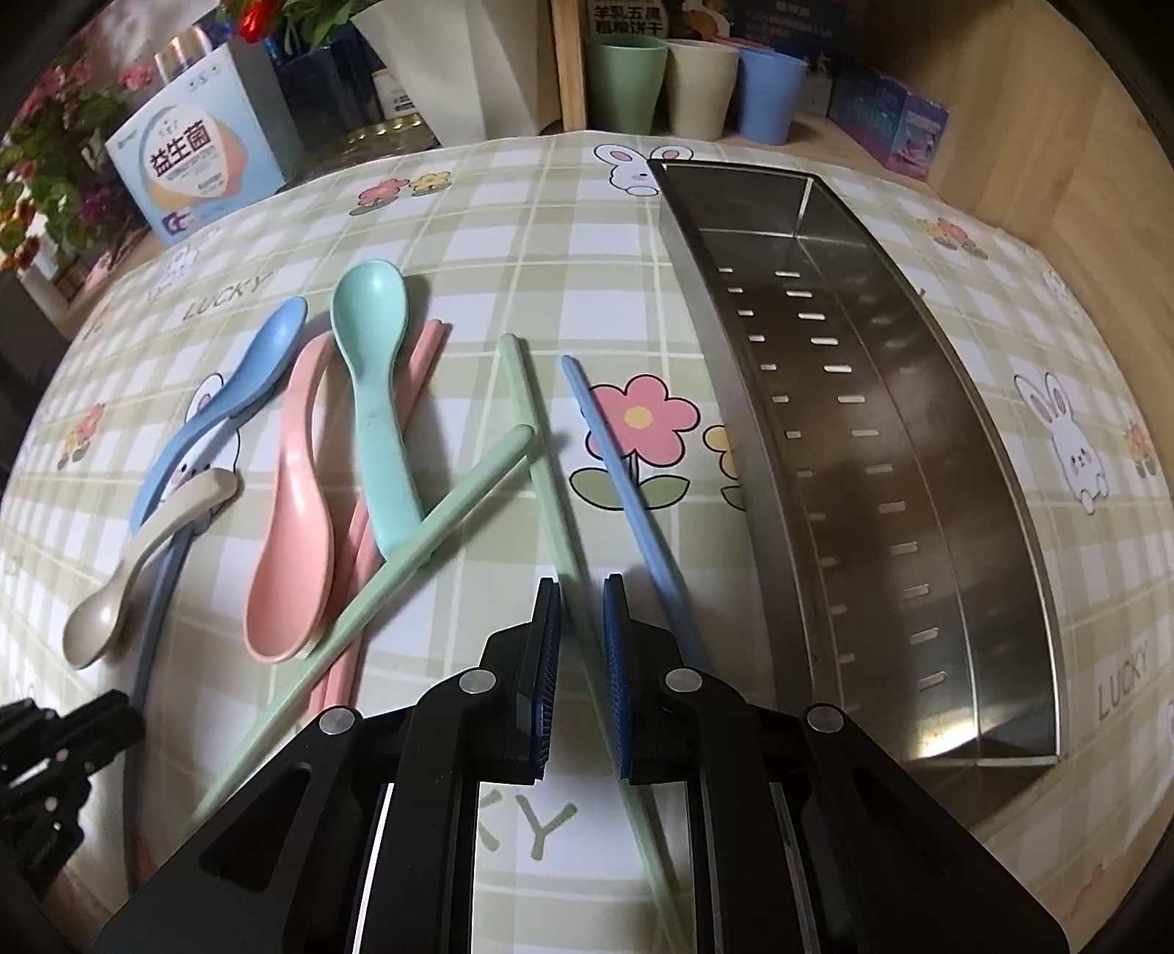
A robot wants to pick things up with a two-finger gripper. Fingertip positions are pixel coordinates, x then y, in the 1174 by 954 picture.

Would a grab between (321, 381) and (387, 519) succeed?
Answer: No

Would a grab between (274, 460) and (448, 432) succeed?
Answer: Yes

